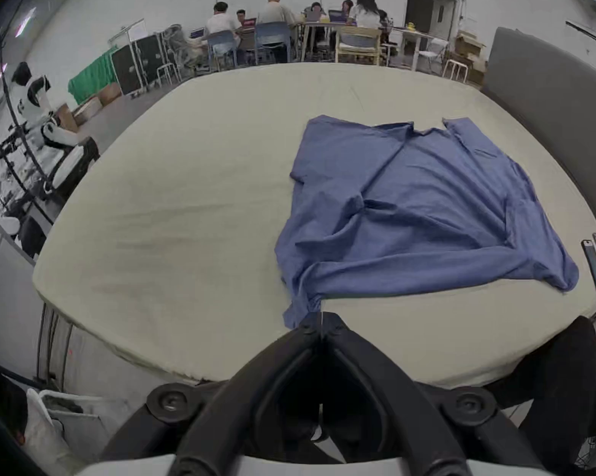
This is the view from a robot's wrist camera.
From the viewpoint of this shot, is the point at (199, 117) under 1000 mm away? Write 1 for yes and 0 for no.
1
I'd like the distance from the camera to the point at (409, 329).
The point at (409, 329) appears at a camera distance of 9.3 in.
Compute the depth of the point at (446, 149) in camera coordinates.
Along the camera's viewing axis, the point at (446, 149) is 16.8 in out.
